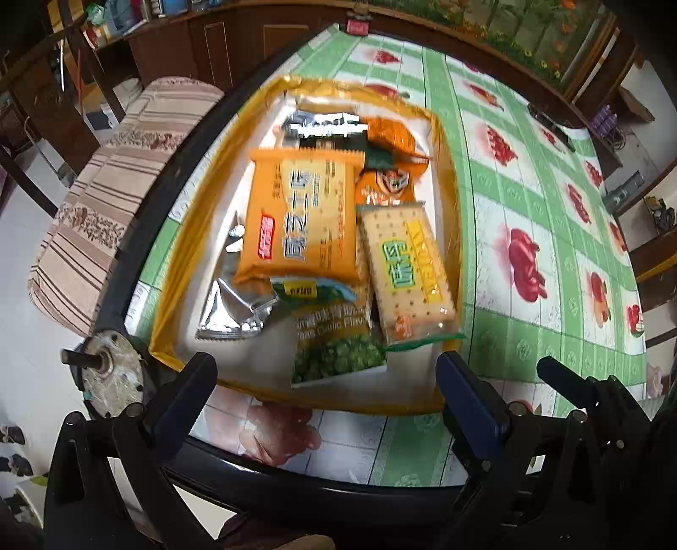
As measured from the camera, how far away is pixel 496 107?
1.146 ft

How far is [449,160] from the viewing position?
8.02 inches

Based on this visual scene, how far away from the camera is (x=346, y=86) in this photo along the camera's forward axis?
231mm

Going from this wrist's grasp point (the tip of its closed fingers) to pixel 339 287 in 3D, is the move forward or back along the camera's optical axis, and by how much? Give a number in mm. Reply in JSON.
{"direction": "forward", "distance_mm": 22}

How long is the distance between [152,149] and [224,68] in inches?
13.69

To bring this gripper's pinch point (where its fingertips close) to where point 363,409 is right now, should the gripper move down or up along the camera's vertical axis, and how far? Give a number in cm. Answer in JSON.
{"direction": "down", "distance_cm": 3.6}

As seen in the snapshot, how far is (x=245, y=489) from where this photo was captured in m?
0.132

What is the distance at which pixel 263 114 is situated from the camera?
218mm

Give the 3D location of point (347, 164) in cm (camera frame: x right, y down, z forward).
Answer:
(1.5, -7.8, 16.8)

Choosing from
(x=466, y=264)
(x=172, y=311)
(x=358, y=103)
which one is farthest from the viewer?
(x=358, y=103)

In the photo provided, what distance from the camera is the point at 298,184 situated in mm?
160

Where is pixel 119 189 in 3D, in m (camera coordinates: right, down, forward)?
(-0.464, -0.201, 0.428)

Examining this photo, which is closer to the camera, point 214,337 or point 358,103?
point 214,337

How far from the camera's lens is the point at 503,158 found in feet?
0.922

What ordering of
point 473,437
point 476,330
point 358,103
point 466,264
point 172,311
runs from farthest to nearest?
point 358,103, point 466,264, point 476,330, point 172,311, point 473,437

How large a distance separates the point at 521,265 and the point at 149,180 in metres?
0.673

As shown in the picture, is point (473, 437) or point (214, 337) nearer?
point (473, 437)

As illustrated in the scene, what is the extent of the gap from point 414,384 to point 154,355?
0.170 m

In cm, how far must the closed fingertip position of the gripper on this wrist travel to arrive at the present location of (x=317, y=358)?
1.3

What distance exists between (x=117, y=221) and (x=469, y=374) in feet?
1.996

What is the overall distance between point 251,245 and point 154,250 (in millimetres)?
103

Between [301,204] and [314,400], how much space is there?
0.117m

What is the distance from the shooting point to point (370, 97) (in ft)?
0.779

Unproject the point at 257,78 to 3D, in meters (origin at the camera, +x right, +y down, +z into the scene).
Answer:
(-0.093, -0.273, 0.272)

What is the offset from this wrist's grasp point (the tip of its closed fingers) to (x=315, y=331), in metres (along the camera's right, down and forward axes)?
(-0.005, -0.006, 0.008)

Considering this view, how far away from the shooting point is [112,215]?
1.342ft
